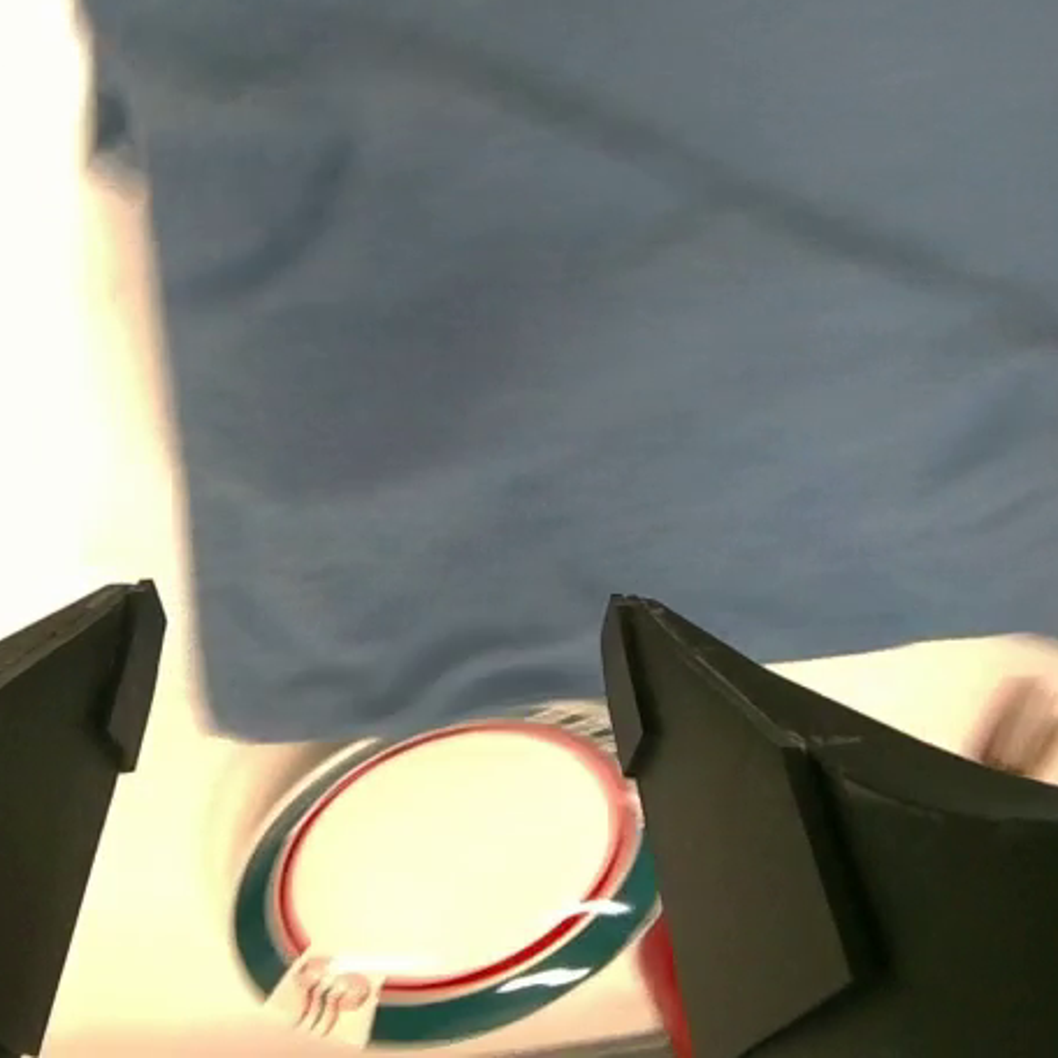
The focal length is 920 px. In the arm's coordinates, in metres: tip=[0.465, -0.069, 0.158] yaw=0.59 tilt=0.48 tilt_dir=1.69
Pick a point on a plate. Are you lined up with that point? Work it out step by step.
Plate: pixel (451, 873)
Spot straight below the gripper: (286, 356)
Offset right in the image ~ 0.060 m
Offset up in the image ~ -0.245 m
Image right, in the arm's axes = (cos(yaw), sin(yaw)) = (cos(0.59), sin(0.59)) = (0.831, 0.556)
Image up, in the arm's axes = (-sin(yaw), cos(yaw)) = (-0.556, 0.831)
Move = offset right * image right + offset up * image up = 0.060 * (0.831, 0.556) + (-0.245) * (-0.556, 0.831) = (0.186, -0.170) m
Target = tip + move = (0.465, -0.069) + (0.186, -0.170) = (0.651, -0.239) m
Distance to move = sqrt(0.186**2 + (-0.170)**2) = 0.252 m
Lined up (within 0.02 m)? 0.252 >= 0.02, so no
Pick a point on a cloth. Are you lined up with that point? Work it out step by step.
Cloth: pixel (708, 279)
Spot straight below the gripper: (286, 356)
Offset right in the image ~ 0.137 m
Offset up in the image ~ 0.018 m
Image right, in the arm's axes = (cos(yaw), sin(yaw)) = (cos(0.59), sin(0.59)) = (0.831, 0.556)
Image up, in the arm's axes = (-sin(yaw), cos(yaw)) = (-0.556, 0.831)
Move = offset right * image right + offset up * image up = 0.137 * (0.831, 0.556) + 0.018 * (-0.556, 0.831) = (0.104, 0.091) m
Target = tip + move = (0.465, -0.069) + (0.104, 0.091) = (0.569, 0.022) m
Distance to move = sqrt(0.104**2 + 0.091**2) = 0.138 m
Lined up (within 0.02 m)? 0.138 >= 0.02, so no
